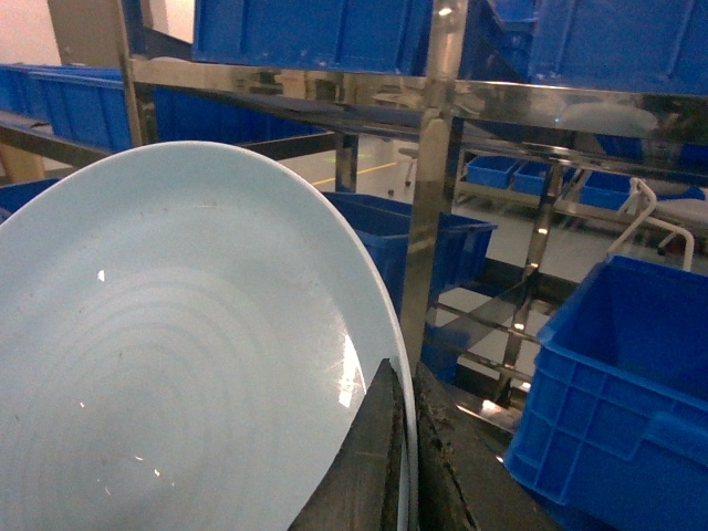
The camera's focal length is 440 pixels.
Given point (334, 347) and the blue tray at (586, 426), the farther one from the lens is the blue tray at (586, 426).
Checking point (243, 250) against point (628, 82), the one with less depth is point (243, 250).
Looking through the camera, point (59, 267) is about 0.14 m away.
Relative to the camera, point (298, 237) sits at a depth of 0.12 m.
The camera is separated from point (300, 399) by 0.11 m.
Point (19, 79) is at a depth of 1.52 m.
